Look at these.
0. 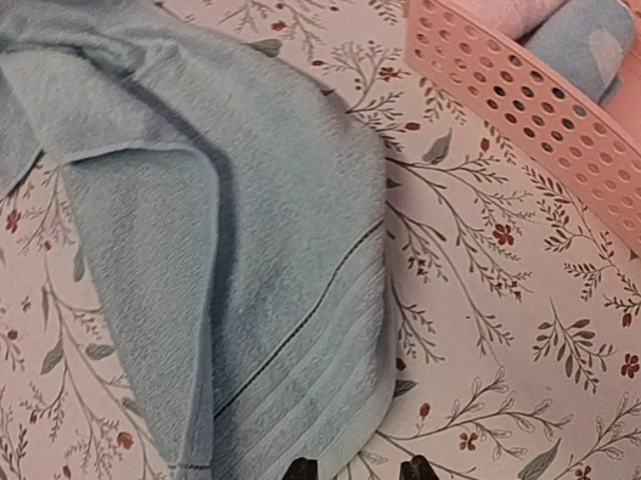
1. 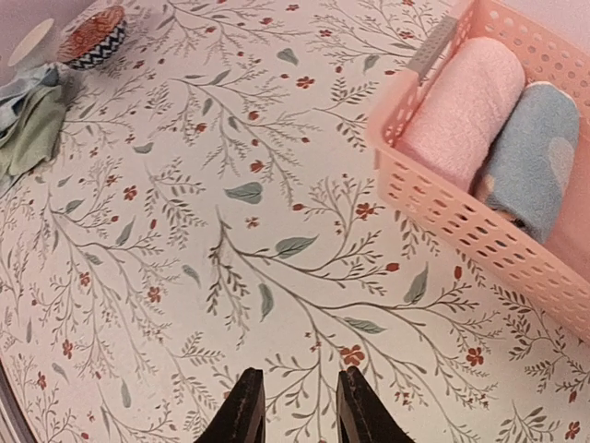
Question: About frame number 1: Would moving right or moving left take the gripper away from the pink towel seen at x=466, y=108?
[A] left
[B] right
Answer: A

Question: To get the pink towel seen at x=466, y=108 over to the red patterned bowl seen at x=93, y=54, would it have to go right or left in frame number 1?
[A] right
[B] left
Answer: B

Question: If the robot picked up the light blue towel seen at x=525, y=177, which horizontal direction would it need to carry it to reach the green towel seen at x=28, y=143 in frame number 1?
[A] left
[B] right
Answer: A

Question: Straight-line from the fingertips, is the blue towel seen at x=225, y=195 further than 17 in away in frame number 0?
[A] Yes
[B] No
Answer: B

